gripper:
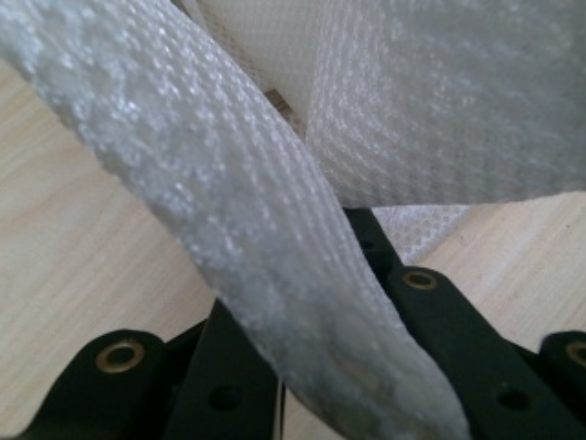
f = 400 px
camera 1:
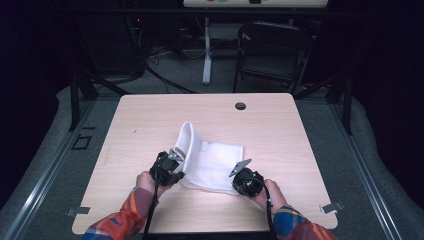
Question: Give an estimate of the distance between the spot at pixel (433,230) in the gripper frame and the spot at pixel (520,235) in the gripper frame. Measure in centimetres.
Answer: 3.7 centimetres

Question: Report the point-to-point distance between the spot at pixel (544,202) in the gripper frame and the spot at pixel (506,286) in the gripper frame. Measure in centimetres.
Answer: I get 3.7 centimetres.

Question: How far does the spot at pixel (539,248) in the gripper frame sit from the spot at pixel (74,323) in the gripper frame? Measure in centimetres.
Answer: Approximately 17.3 centimetres.

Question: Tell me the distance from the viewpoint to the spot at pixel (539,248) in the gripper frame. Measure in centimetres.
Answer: Approximately 15.0 centimetres.

